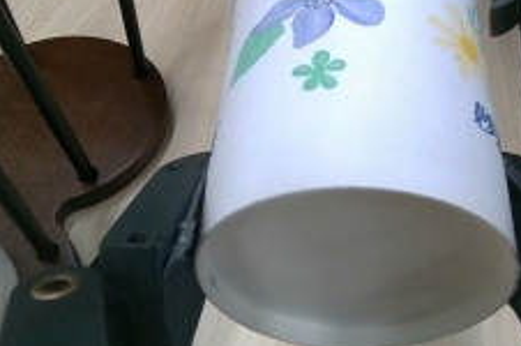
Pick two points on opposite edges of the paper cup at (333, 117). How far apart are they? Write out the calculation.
Real span ≈ 4.3 cm
Edges: (216, 135), (488, 95)
Span in the image = √((488 − 216)² + (135 − 95)²) = 275 px
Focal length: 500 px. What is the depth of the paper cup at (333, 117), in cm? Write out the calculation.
Depth = focal length × real span ÷ span in the image = 500 × 4.3 ÷ 275 = 7.8 cm
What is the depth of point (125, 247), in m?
0.07
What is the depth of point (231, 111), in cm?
8.0
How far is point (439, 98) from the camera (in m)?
0.07
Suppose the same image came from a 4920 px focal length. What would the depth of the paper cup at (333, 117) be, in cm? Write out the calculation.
Depth = focal length × real span ÷ span in the image = 4920 × 4.3 ÷ 275 = 76.9 cm
